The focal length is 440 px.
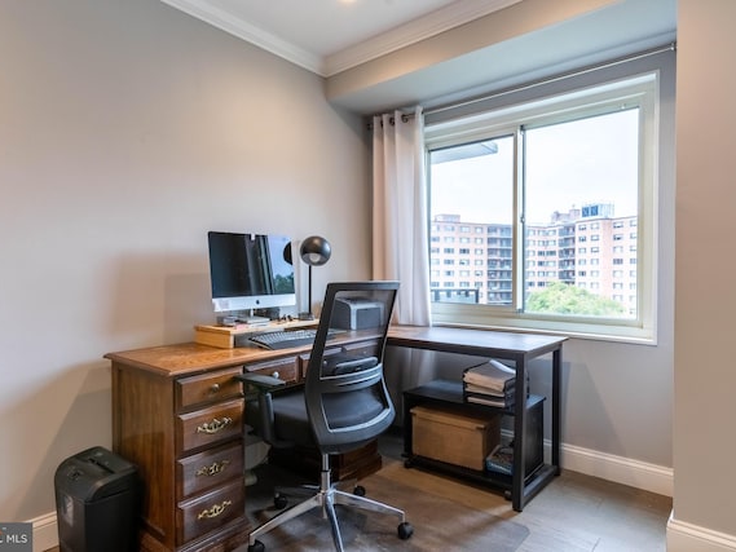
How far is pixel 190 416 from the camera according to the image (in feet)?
5.58

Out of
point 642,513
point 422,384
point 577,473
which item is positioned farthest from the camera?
point 422,384

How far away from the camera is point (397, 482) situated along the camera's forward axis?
2451mm

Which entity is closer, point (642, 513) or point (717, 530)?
point (717, 530)

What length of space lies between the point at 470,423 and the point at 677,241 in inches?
52.7

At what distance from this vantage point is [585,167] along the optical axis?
8.97 feet

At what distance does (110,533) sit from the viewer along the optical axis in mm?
1650

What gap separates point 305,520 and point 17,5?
8.31 feet

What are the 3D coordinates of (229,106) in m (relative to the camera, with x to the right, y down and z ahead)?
(-0.80, -0.98, 2.52)

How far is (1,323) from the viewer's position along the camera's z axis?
67.2 inches

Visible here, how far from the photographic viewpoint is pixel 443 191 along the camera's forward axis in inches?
133

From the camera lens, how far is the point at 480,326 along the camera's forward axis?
9.97ft

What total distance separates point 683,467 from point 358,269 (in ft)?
7.42

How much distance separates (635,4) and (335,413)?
225 centimetres

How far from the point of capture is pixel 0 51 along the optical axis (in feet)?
5.60

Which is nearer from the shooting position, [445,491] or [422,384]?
[445,491]

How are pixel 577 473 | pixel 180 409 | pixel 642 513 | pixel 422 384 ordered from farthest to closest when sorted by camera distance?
pixel 422 384 → pixel 577 473 → pixel 642 513 → pixel 180 409

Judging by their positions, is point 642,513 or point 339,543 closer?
point 339,543

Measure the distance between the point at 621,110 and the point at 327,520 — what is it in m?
2.72

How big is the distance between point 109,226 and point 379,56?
6.29 ft

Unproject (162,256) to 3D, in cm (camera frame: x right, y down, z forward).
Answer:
(-105, -10, 221)

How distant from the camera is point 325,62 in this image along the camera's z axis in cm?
303

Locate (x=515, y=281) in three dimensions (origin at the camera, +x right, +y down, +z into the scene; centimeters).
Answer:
(99, 3, 299)
